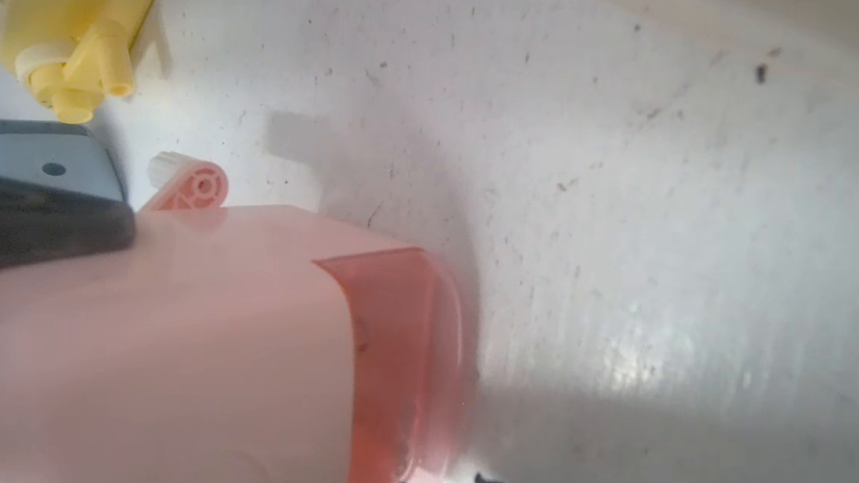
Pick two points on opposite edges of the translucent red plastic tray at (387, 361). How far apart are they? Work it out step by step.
Actual span: about 4.6 cm
Edge pixels: (385, 249), (413, 472)
Apparent span = sqrt((413 - 385)^2 + (472 - 249)^2) = 225 px
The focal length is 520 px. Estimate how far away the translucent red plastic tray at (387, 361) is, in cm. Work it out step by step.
Distance from the camera = focal length * actual span / apparent span = 520 * 4.6 / 225 = 10.6 cm
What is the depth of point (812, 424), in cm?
6.6
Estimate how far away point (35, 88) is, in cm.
20.9
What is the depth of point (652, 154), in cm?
7.6
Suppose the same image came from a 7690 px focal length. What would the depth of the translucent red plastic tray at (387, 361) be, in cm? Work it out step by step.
Distance from the camera = focal length * actual span / apparent span = 7690 * 4.6 / 225 = 157.2 cm
